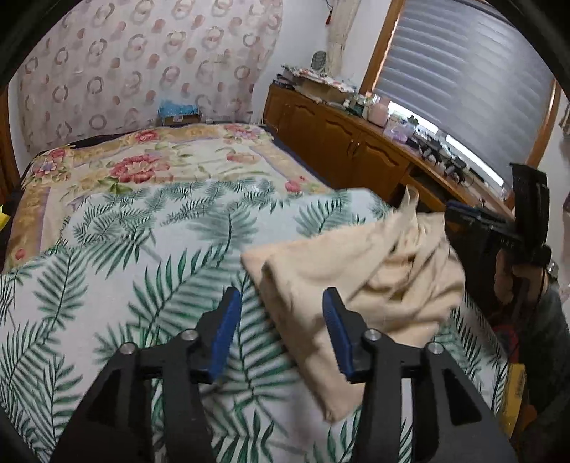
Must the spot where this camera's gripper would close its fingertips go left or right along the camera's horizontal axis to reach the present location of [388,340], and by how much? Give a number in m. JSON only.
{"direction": "right", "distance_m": 0.040}

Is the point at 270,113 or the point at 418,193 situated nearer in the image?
the point at 418,193

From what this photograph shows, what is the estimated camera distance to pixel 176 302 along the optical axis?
16.6 centimetres

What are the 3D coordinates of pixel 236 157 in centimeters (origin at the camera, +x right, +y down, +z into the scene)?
(-21.4, -36.5, 94.5)

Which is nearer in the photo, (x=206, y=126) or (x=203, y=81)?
(x=206, y=126)

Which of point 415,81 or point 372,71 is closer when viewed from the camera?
point 415,81

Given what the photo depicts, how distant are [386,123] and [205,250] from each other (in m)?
1.621

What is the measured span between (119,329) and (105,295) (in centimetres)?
3.7

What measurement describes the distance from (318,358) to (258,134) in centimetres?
129.9

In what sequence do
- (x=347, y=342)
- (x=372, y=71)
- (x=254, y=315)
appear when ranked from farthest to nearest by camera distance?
(x=372, y=71), (x=254, y=315), (x=347, y=342)

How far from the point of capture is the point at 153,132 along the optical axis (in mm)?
929

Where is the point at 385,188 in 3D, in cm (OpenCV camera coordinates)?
(62.8, -29.4, 122.3)

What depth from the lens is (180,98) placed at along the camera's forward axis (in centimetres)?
139.2

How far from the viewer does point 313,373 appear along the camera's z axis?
0.464 feet

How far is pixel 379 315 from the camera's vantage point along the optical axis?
15.6 cm

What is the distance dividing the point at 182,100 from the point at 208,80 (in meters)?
0.276

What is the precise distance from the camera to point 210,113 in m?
1.627

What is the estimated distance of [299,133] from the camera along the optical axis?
168.9cm

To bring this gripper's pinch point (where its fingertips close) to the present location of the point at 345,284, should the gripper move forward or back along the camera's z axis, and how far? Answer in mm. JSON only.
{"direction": "forward", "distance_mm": 34}

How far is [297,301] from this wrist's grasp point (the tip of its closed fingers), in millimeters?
25

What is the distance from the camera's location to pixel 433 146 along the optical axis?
1.045 m

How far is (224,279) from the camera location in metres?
0.196

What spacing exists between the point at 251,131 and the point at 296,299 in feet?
4.214

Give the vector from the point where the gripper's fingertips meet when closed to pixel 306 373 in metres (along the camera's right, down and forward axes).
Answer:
(0.018, 0.071, 0.016)

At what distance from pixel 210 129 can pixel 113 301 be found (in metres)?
1.178

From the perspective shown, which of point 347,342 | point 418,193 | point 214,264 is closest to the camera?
point 347,342

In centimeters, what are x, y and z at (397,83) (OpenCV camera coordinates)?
(93.4, -125.1, 128.1)
